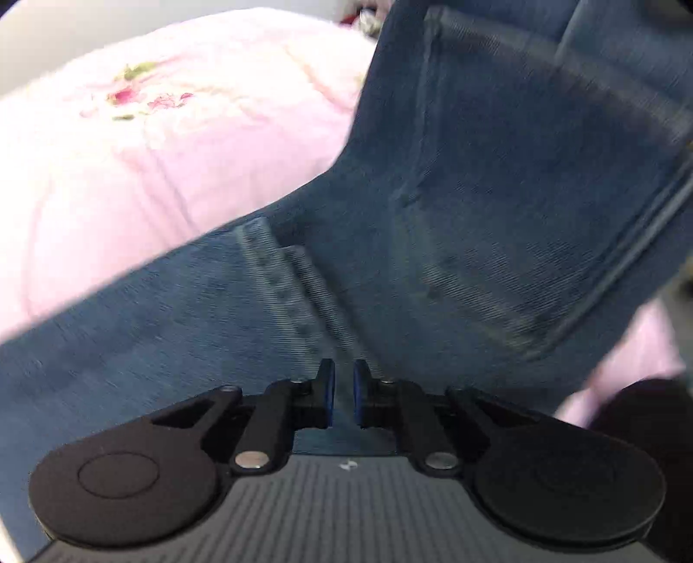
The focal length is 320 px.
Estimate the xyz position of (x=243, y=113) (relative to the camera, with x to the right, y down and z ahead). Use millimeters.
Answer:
(-118, -200, 315)

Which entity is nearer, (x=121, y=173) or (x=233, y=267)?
(x=233, y=267)

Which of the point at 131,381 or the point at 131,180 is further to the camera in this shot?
the point at 131,180

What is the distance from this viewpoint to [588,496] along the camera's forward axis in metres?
0.040

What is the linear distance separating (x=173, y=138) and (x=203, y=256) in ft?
0.605

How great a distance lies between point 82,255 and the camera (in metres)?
0.202

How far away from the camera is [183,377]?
163mm

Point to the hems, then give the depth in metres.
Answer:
(282,277), 0.200 metres

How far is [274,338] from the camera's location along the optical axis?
0.185m

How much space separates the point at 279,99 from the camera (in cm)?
33.7

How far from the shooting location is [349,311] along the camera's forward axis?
0.198m

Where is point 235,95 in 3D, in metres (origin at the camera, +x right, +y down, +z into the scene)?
(-0.139, -0.242, 0.333)

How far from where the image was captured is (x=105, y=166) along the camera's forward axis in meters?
0.251

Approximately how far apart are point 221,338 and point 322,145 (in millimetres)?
216

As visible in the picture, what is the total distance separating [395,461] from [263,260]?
6.49 inches

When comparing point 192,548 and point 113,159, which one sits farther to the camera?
point 113,159

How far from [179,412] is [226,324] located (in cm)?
11.0

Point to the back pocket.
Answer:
[520,208]

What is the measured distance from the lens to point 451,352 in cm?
17.4
